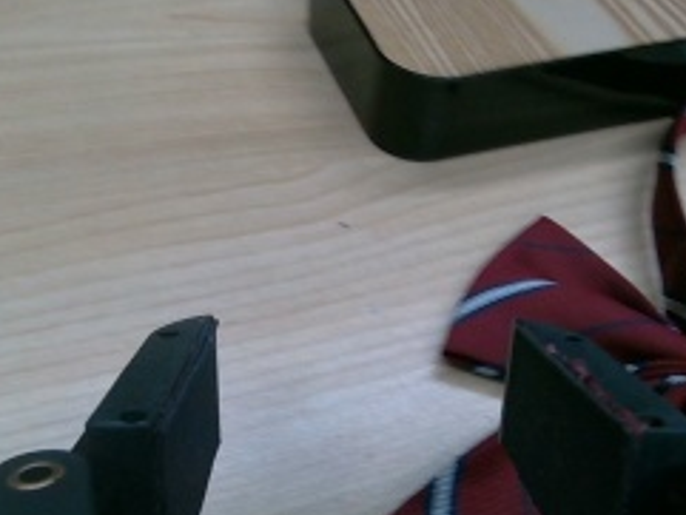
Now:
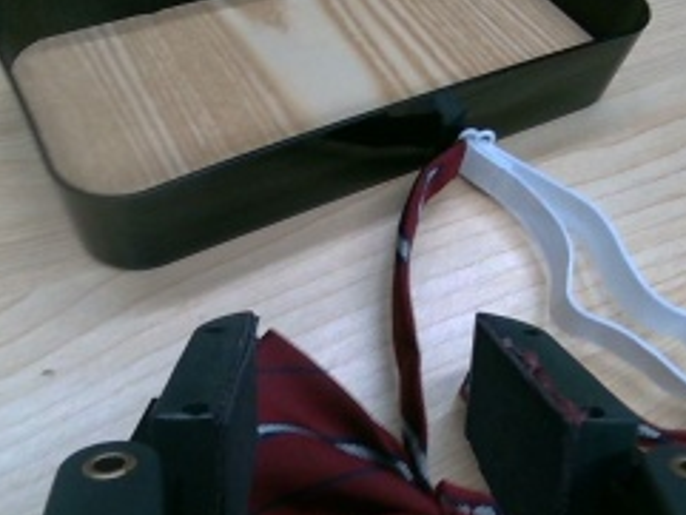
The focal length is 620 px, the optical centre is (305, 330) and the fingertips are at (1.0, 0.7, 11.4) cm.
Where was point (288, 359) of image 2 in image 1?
[563, 241]
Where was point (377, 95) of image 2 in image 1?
[628, 42]
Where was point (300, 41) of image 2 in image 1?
[559, 2]
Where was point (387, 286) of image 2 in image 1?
[641, 204]
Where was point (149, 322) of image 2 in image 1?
[428, 201]
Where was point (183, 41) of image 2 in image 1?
out of view
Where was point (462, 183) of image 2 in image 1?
out of view
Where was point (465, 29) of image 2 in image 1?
out of view
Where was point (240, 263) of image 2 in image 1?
[505, 168]
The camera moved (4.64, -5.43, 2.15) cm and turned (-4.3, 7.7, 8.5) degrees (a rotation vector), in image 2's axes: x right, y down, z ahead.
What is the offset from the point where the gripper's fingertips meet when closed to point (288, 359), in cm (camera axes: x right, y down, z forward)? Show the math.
Match in image 1: (563, 241)
Lens distortion: small
Without the rotation = (563, 241) rotated by (4.3, -7.7, -8.5) degrees = (455, 168)
Shift in y = 168 - 359 = -191 px
Pixels from centre = 168 - 330 = -162 px
Depth = (focal length × move down - pixels from centre × move ahead) / shift = (620 × (-5.43) - (-162) × 2.15) / (-191) = (-3366.6 - (-348.3)) / (-191) = -3018.3 / (-191) = 15.8 cm
Right of the camera = (x - centre x) × depth / focal length = (288 - 305) × 15.8 / 620 = -0.4 cm
Down from the camera = (y - centre y) × depth / focal length = (359 - 330) × 15.8 / 620 = 0.7 cm
From the fingertips = (right, down, depth) - fingertips = (-0.4, 0.7, 15.8) - (1.0, 0.7, 11.4) = (-1.4, 0.0, 4.4) cm
Between the fingers? no
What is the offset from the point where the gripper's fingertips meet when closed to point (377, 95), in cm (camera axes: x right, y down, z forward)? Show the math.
Match in image 1: (628, 42)
Lens distortion: small
Without the rotation = (628, 42) rotated by (4.3, -7.7, -8.5) degrees = (492, -38)
Shift in y = -38 - 95 = -133 px
Pixels from centre = -38 - 330 = -368 px
Depth = (focal length × move down - pixels from centre × move ahead) / shift = (620 × (-5.43) - (-368) × 2.15) / (-133) = (-3366.6 - (-791.2)) / (-133) = -2575.4 / (-133) = 19.4 cm
Right of the camera = (x - centre x) × depth / focal length = (377 - 305) × 19.4 / 620 = 2.3 cm
Down from the camera = (y - centre y) × depth / focal length = (95 - 330) × 19.4 / 620 = -7.4 cm
From the fingertips = (right, down, depth) - fingertips = (2.3, -7.4, 19.4) - (1.0, 0.7, 11.4) = (1.3, -8.1, 8.0) cm
Between the fingers? no
